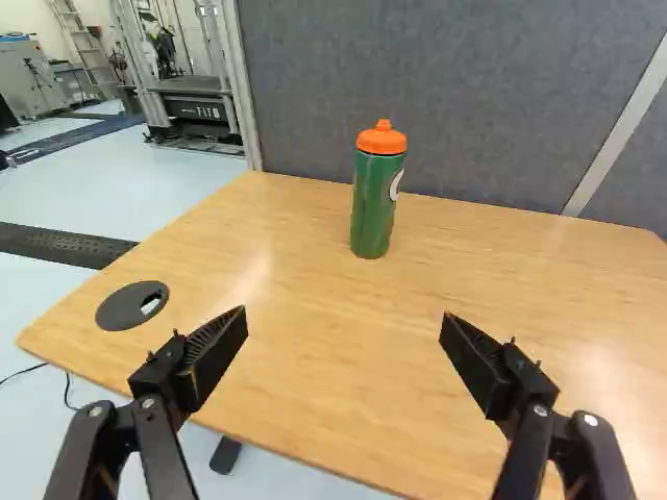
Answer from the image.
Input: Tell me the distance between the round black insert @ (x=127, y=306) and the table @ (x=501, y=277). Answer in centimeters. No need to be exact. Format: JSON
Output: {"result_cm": 59}
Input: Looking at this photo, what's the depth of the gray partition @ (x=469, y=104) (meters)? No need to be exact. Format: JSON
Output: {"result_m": 0.53}
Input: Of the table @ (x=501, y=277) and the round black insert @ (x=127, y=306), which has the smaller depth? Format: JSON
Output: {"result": "round black insert"}
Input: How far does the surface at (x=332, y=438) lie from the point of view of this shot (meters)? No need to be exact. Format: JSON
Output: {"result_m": 0.25}
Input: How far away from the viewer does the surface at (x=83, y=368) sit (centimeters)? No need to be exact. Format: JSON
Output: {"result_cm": 28}
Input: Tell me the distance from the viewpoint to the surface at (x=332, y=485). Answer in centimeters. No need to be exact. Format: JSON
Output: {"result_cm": 73}
